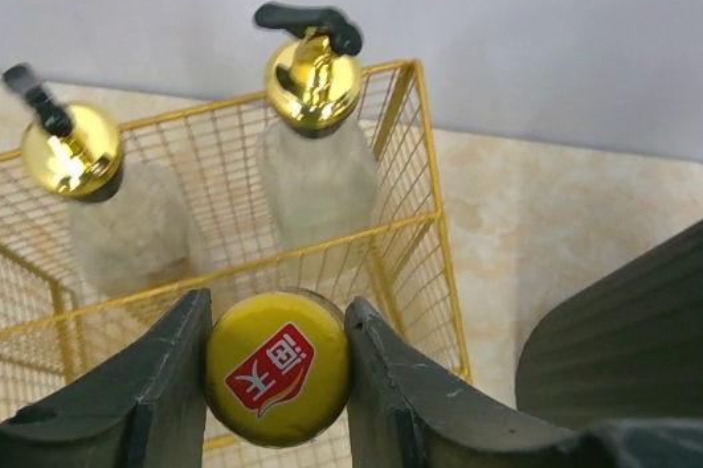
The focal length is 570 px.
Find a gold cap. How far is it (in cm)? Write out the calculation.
Pixel: (314, 65)
Opposite edges: (266, 66), (360, 69)
Size in the image = √((360 - 266)² + (69 - 66)²) = 94 px
Physical size ≈ 3.4 cm
Distance = focal length · physical size / size in the image = 570 · 3.4 / 94 = 20.6 cm
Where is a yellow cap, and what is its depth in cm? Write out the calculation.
Pixel: (280, 361)
Opposite edges: (278, 292), (278, 446)
Size in the image = 446 - 292 = 154 px
Physical size ≈ 3.2 cm
Distance = focal length · physical size / size in the image = 570 · 3.2 / 154 = 11.8 cm
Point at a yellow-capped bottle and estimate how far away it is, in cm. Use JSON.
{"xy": [318, 171], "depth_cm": 25.2}
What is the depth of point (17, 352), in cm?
35.6
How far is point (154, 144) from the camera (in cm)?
52.6
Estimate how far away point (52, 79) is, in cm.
54.9
